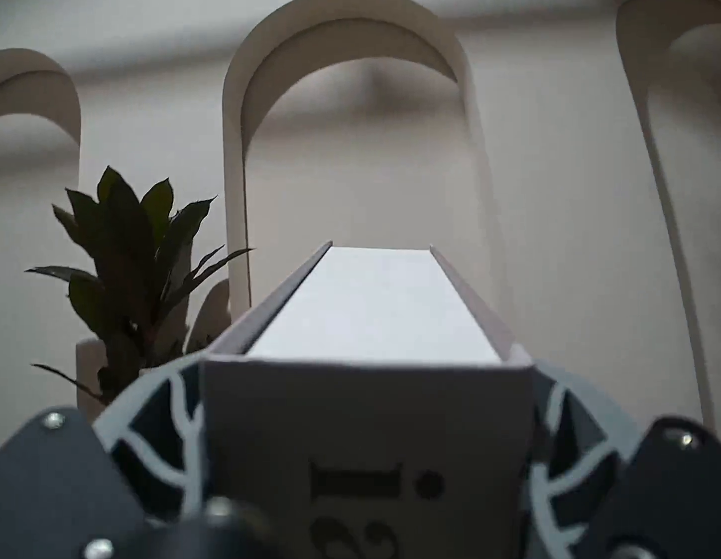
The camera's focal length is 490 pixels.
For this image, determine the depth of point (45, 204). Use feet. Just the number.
5.5

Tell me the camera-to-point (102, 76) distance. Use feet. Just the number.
4.9

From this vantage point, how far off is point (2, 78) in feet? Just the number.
5.6

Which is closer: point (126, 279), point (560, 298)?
point (126, 279)

